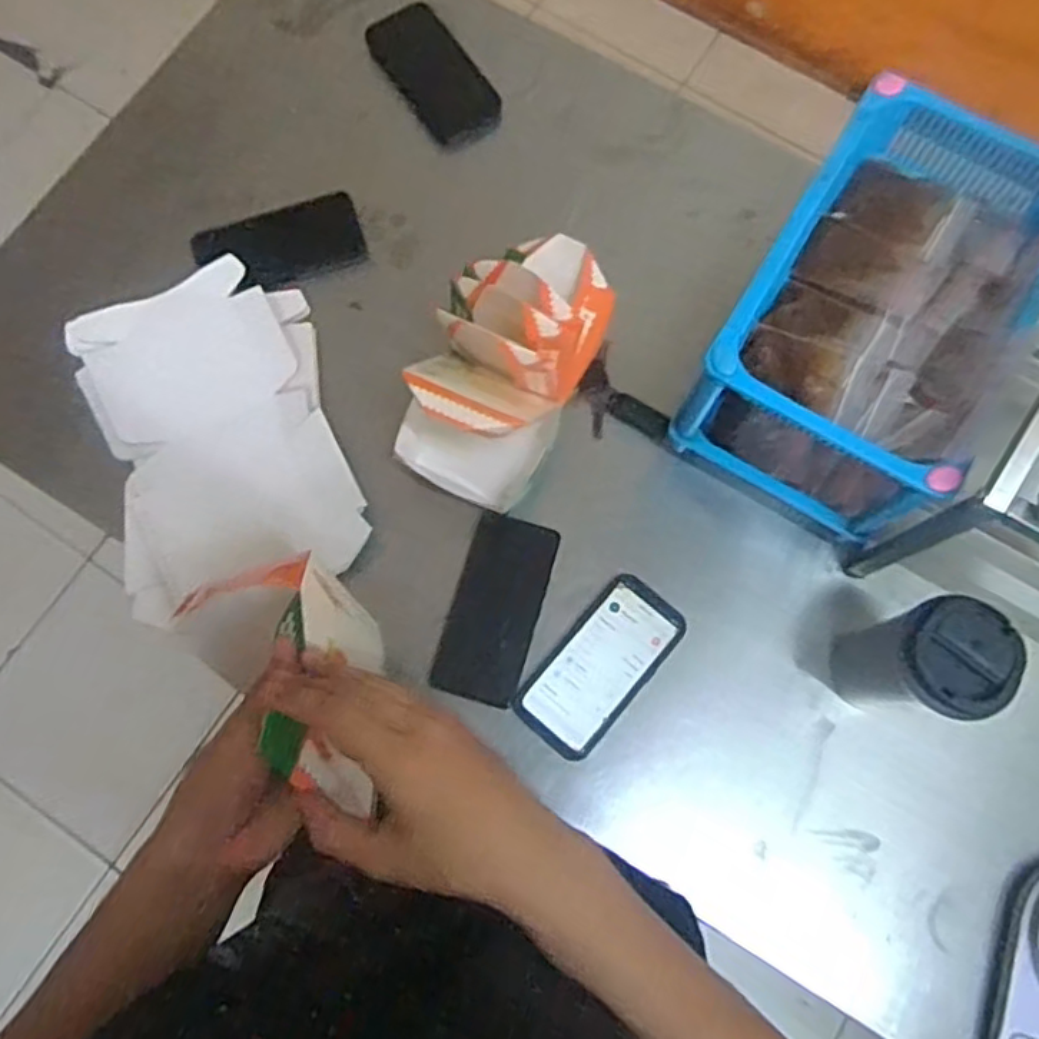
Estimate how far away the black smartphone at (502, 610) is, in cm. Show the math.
Edges: (519, 519), (467, 699)
Physical size parallel to the image plane: about 17.1 cm
Size in pixels = sqrt((519 - 467)^2 + (699 - 519)^2) = 187 px
Focal length: about 810 px
Distance from the camera = focal length * physical size / size in pixels = 810 * 17.1 / 187 = 74.1 cm
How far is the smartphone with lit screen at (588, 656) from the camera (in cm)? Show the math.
Edges: (660, 596), (541, 739)
Physical size parallel to the image plane: about 16.6 cm
Size in pixels = sqrt((660 - 541)^2 + (739 - 596)^2) = 186 px
Distance from the camera = focal length * physical size / size in pixels = 810 * 16.6 / 186 = 72.3 cm
